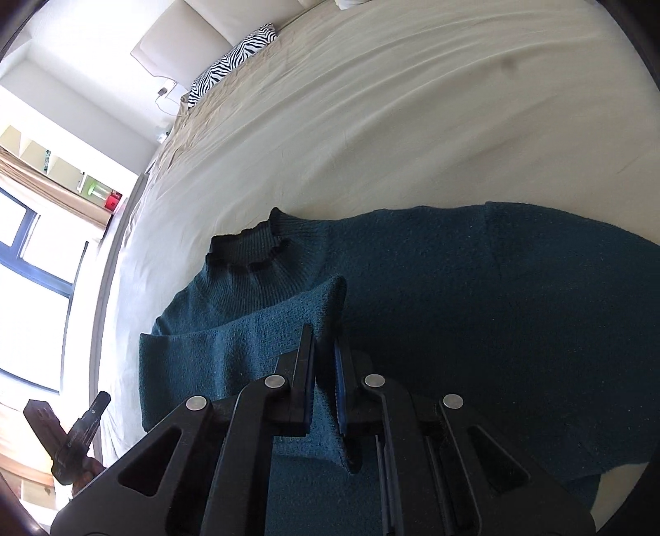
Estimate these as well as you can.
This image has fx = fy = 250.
Would you say the sweater seen at x=264, y=338 lies more than 8 cm from where the camera is?
yes

Is it more than 80 cm from the camera to pixel x=109, y=329?
no

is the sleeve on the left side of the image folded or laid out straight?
It's folded in over the front of the garment.

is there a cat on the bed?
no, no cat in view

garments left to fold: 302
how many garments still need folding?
302 garments

What distance is pixel x=226, y=389 from the camera at?
17.0 cm

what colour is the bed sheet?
cream / off-white

What is the depth value of pixel x=321, y=191?
22.0 cm

